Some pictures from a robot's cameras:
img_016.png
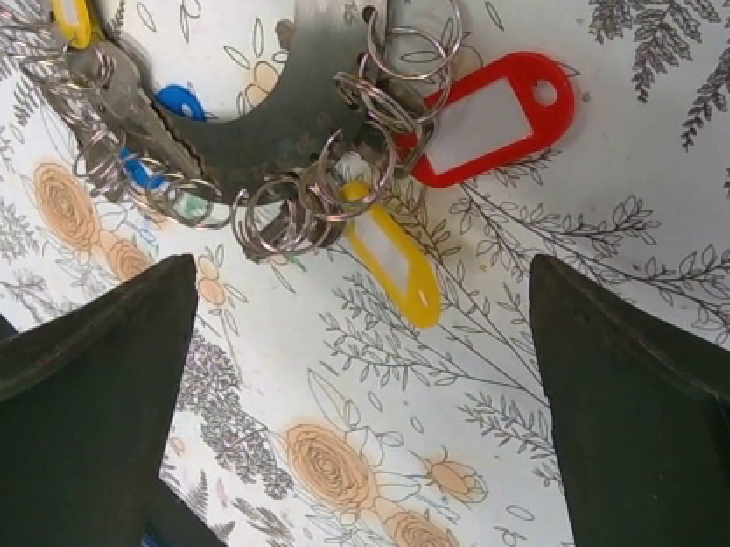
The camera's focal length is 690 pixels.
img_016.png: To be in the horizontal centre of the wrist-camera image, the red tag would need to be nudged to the left.
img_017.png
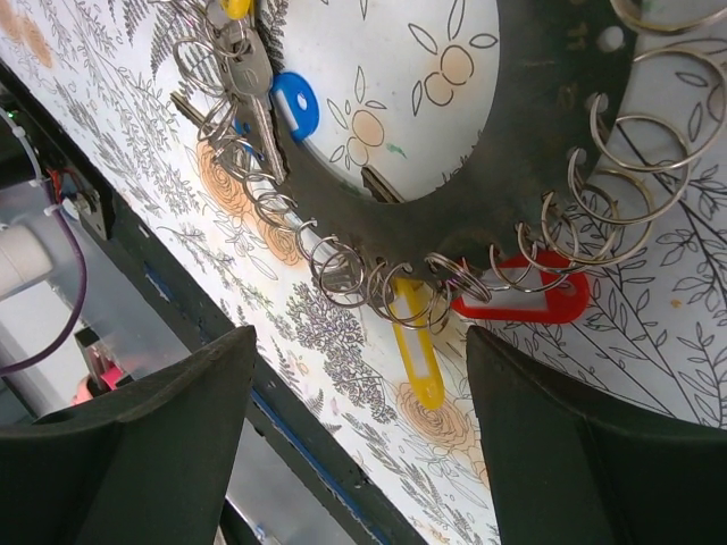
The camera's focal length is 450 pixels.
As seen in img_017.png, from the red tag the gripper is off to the left.
